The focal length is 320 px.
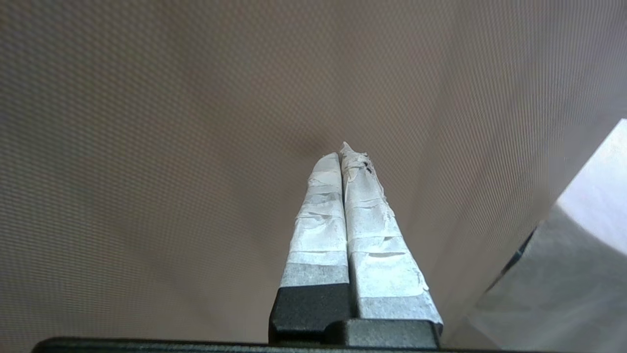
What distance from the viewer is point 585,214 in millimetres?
365

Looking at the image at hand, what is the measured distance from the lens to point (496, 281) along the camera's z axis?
0.43m

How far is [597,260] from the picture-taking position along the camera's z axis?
350 mm

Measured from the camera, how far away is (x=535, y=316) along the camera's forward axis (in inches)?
17.30

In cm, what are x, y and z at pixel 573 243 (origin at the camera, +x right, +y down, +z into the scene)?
(29.6, 7.6, 35.9)

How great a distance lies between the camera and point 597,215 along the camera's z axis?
363 mm

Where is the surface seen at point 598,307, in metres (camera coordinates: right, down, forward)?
(0.344, 0.158, 0.380)

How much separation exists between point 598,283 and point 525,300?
0.292ft

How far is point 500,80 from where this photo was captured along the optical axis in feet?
0.64

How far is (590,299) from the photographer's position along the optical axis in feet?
1.24

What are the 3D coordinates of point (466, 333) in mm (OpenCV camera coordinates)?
(273, 284, 570)

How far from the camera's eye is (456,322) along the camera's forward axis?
21.65 inches

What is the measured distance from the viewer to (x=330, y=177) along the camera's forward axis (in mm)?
119
